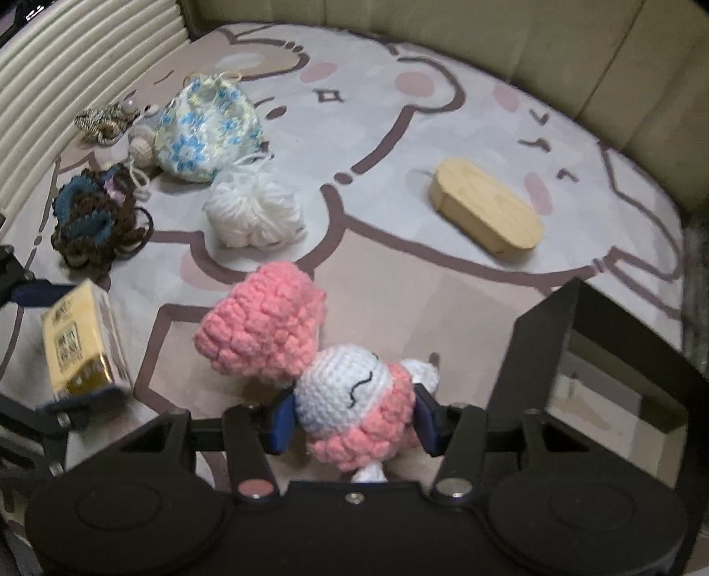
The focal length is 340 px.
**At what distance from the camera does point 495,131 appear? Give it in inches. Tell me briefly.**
It's about 11.3 inches away.

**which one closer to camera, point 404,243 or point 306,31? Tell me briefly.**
The nearer one is point 404,243.

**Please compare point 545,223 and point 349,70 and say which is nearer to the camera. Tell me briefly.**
The closer one is point 545,223.

